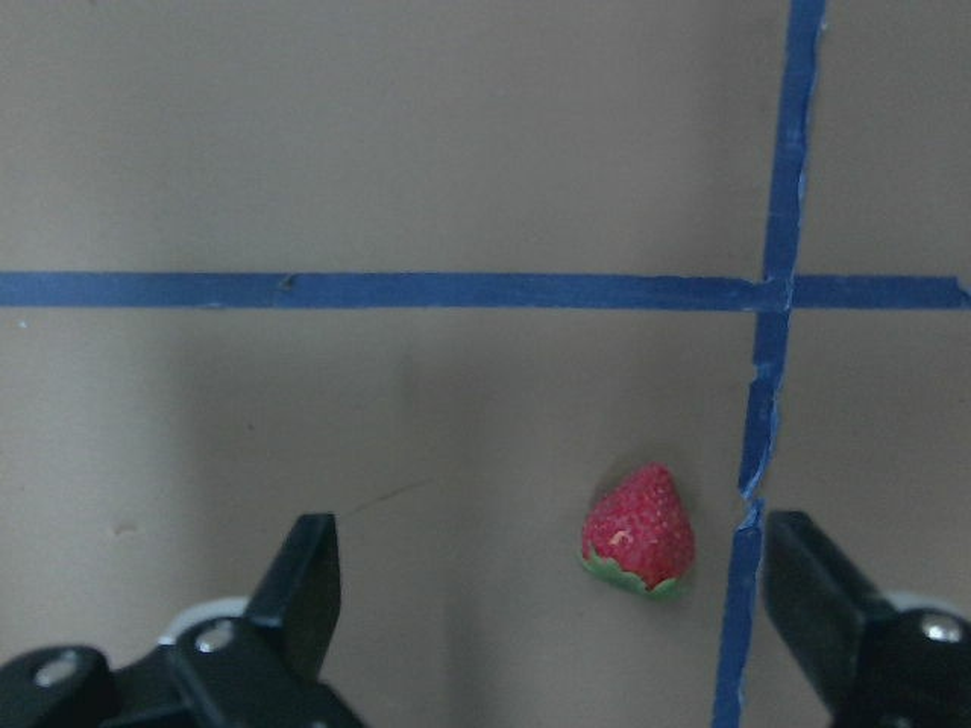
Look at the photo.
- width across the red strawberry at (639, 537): 31 millimetres
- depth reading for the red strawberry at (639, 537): 191 millimetres
